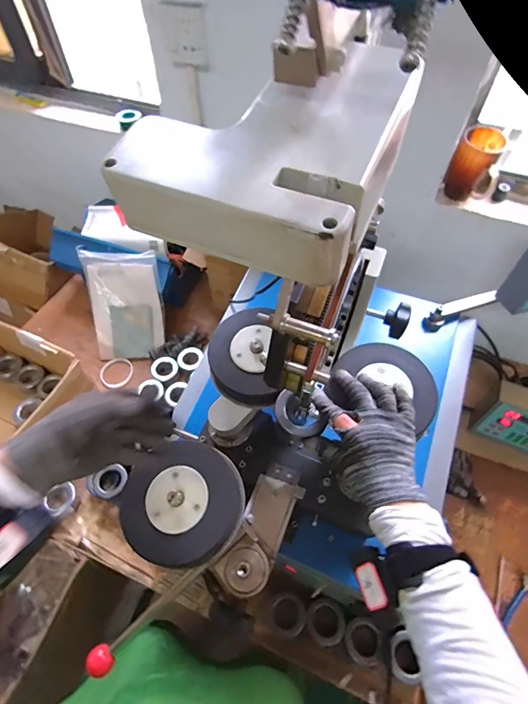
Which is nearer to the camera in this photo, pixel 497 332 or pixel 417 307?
pixel 417 307

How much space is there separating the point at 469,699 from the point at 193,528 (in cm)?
27.1

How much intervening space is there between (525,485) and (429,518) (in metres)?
0.652

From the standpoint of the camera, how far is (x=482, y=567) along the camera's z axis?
2.435 ft

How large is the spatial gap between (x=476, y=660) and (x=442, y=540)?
9.3cm

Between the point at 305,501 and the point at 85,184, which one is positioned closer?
the point at 305,501

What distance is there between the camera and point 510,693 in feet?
0.824

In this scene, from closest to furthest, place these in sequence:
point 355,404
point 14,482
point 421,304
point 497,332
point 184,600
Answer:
point 14,482, point 355,404, point 184,600, point 421,304, point 497,332

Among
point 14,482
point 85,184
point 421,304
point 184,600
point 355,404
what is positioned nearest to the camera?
point 14,482

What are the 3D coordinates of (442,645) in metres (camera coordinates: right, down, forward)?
(0.138, 0.227, 0.291)

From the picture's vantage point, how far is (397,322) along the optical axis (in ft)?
2.114

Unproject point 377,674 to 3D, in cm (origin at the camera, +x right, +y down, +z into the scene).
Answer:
(19.2, 54.5, 63.6)

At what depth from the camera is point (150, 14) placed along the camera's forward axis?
721mm

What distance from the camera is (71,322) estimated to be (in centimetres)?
107.6

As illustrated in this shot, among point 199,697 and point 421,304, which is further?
point 421,304

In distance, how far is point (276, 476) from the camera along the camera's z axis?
564mm

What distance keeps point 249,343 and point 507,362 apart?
802 mm

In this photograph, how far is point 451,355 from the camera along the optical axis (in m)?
0.727

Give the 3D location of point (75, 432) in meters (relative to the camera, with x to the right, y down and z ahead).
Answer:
(-0.172, 0.074, 0.344)

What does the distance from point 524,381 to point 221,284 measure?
2.647 feet

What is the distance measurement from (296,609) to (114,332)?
76.0cm

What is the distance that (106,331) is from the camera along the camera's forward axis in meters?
0.999

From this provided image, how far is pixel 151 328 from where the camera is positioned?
3.275 ft
